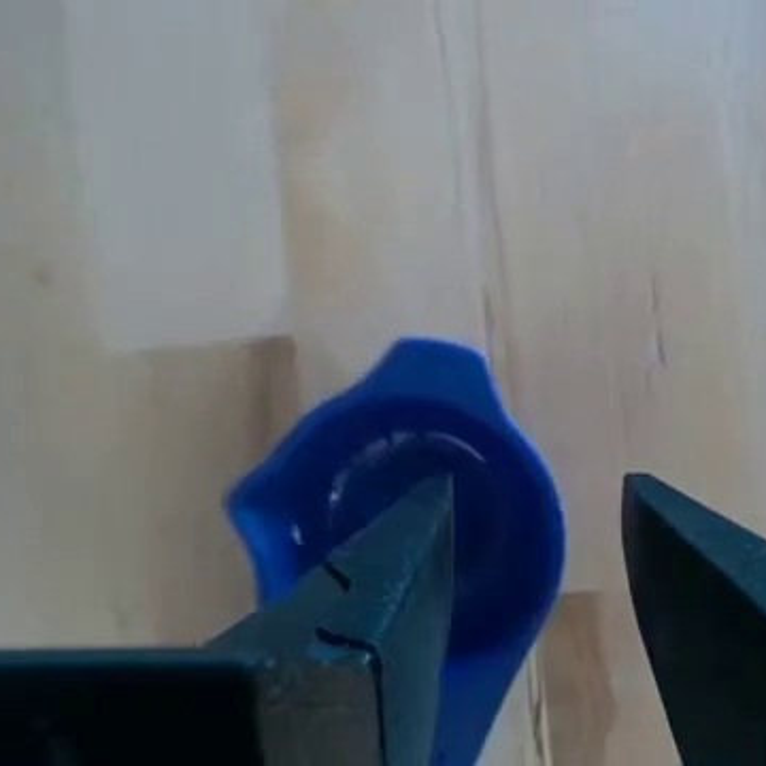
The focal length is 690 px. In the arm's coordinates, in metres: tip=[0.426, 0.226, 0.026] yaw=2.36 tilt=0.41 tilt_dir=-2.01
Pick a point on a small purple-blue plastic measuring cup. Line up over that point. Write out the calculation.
Small purple-blue plastic measuring cup: at (507, 520)
Where the gripper would land: (550, 496)
Offset right in the picture ≈ -0.008 m
Offset up in the picture ≈ -0.005 m
Picture right, in the arm's axes = (cos(yaw), sin(yaw)) = (cos(2.36), sin(2.36)) = (-0.710, 0.704)
Picture up, in the arm's axes = (-sin(yaw), cos(yaw)) = (-0.704, -0.710)
Move = offset right × picture right + offset up × picture up = -0.008 × (-0.710, 0.704) + (-0.005) × (-0.704, -0.710) = (0.009, -0.002) m
New position = tip + move = (0.426, 0.226) + (0.009, -0.002) = (0.435, 0.224) m
Distance to move = √(0.009² + (-0.002)²) = 0.009 m
Already lined up (within 0.02 m)? 0.009 < 0.02, so yes
